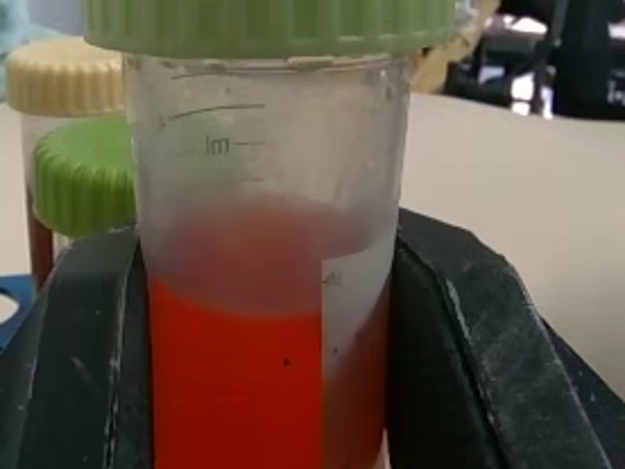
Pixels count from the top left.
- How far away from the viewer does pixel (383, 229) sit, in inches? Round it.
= 3
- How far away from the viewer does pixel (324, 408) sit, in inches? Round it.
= 3
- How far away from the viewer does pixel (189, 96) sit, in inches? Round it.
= 3
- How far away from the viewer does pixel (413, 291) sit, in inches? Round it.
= 3
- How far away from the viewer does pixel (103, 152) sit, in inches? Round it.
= 6
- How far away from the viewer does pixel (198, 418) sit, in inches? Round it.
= 3
